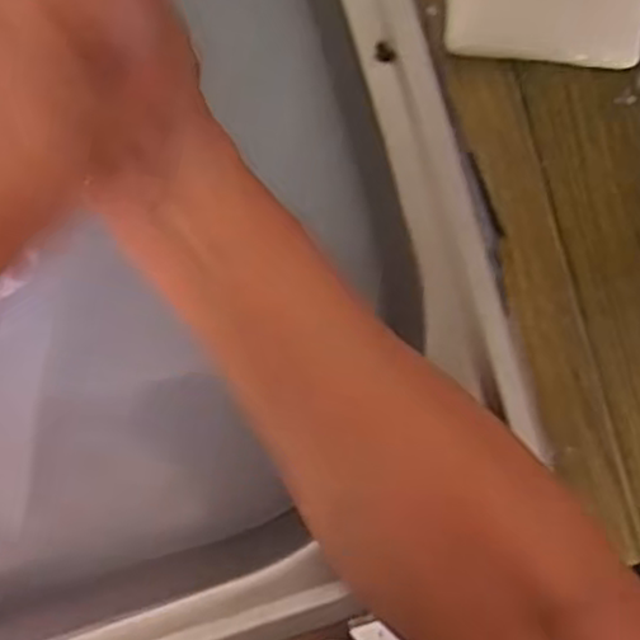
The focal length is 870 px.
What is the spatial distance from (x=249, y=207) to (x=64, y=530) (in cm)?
17.4

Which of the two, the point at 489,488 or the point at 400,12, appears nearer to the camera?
the point at 489,488

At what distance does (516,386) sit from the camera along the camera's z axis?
348mm

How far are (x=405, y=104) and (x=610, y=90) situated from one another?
8.5cm

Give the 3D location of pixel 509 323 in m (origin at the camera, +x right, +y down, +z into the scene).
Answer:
(0.076, 0.001, 0.350)

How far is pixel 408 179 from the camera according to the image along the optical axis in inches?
13.62

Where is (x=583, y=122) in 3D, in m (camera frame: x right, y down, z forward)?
(0.107, -0.080, 0.353)

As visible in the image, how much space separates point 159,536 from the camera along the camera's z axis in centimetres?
39.9

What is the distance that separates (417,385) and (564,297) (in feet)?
0.286

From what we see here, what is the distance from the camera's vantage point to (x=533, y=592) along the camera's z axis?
11.02 inches

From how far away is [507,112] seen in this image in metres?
0.350

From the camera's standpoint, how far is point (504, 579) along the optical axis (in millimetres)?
286

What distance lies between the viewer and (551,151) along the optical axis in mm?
351

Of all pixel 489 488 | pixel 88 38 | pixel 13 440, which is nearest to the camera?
pixel 88 38

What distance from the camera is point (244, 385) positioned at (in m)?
0.317

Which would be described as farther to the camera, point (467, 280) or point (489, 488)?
point (467, 280)

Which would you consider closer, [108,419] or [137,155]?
[137,155]

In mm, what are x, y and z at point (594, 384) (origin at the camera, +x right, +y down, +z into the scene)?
(111, 26, 357)

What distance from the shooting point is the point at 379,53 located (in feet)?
1.124

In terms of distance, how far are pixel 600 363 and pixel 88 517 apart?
231 millimetres

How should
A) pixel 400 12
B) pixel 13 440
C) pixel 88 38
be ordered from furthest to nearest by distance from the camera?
pixel 13 440 > pixel 400 12 > pixel 88 38

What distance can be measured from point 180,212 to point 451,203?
0.350 feet
